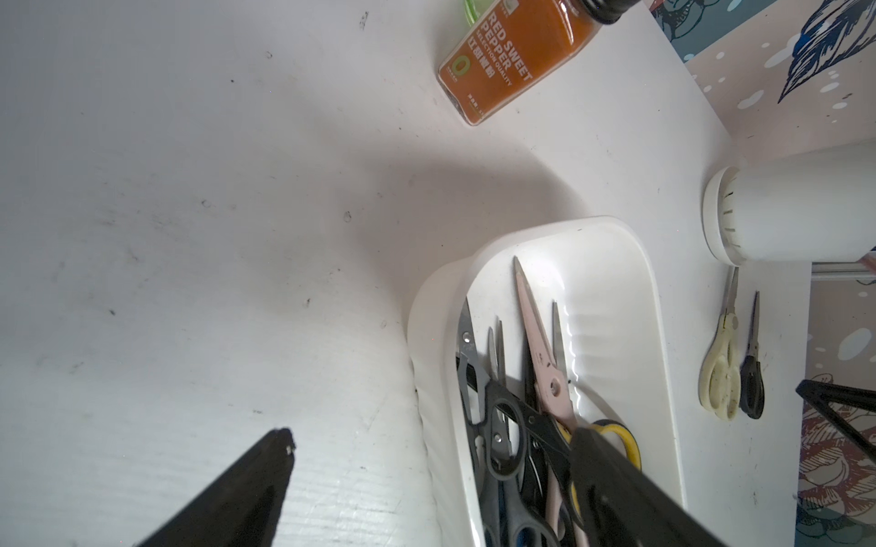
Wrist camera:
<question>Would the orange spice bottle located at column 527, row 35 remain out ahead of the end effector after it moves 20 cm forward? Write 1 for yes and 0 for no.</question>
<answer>0</answer>
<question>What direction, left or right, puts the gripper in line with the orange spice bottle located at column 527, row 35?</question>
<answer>I'm going with right.</answer>
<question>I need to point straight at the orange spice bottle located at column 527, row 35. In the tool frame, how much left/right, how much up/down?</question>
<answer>It's 4.6 cm right and 11.5 cm up.</answer>
